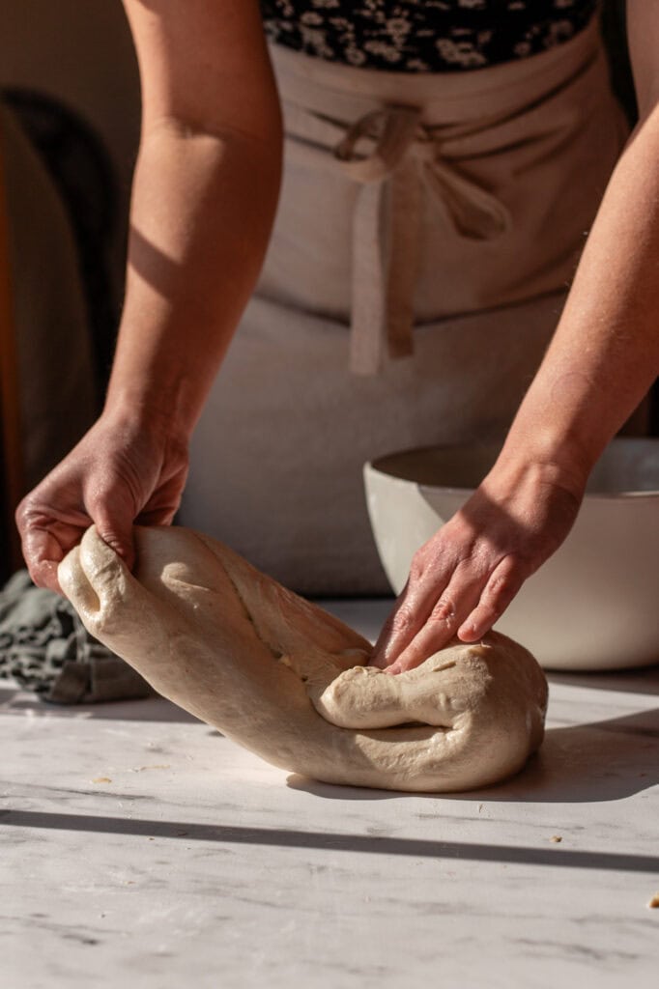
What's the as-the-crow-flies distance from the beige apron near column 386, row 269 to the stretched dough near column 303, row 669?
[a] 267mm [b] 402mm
b

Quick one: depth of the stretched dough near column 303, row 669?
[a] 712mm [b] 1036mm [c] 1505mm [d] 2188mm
b

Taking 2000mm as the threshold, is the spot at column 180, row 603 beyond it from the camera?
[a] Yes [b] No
b

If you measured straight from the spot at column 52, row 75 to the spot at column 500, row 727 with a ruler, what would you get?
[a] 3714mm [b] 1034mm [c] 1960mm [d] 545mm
b

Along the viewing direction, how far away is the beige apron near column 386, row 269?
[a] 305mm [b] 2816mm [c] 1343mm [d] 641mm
c

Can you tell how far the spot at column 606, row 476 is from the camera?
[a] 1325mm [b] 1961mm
a

